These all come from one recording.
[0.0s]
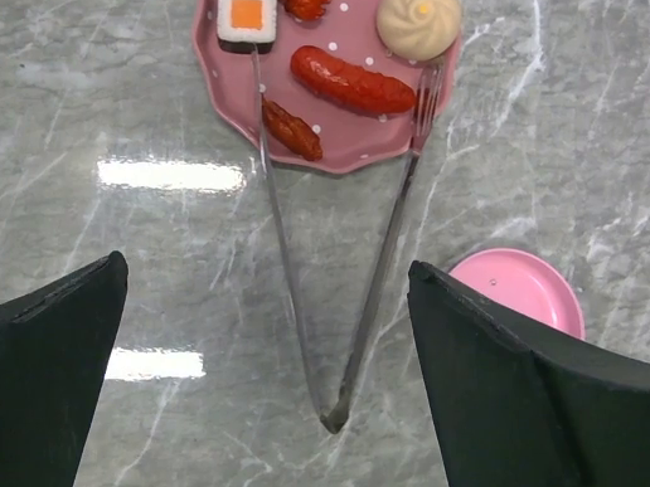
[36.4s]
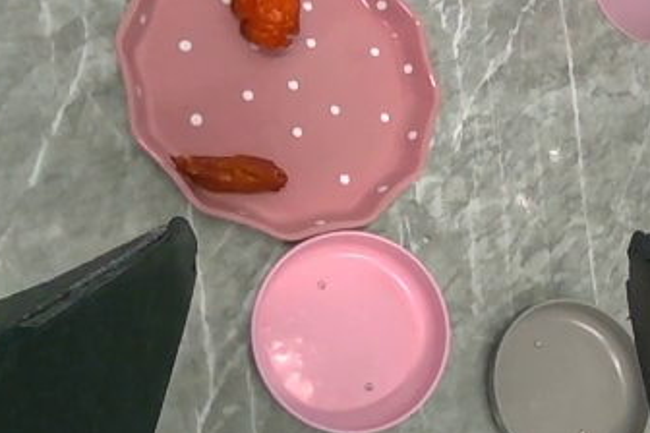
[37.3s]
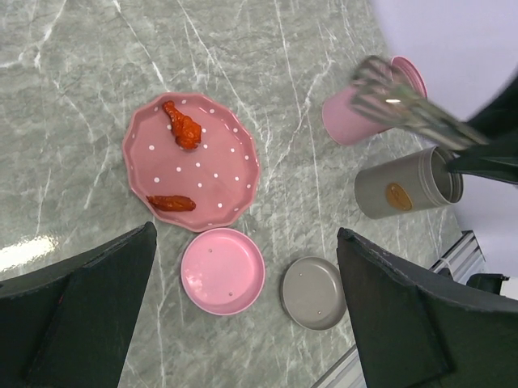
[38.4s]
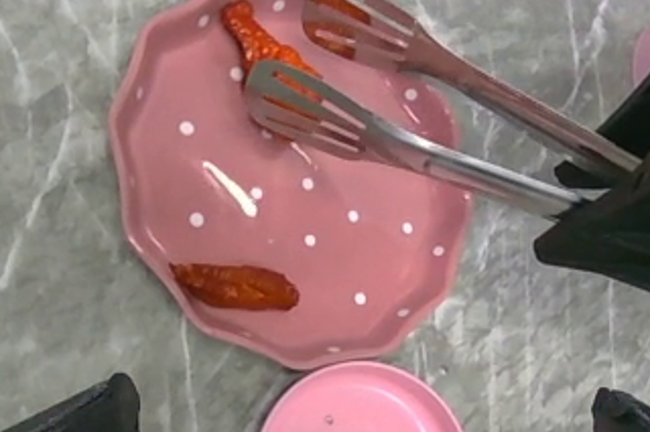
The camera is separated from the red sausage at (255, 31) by 38.4cm.
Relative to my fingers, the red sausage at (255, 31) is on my left.
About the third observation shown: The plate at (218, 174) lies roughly 31.9cm from the fingertips.
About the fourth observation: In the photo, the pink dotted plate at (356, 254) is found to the left of the gripper.
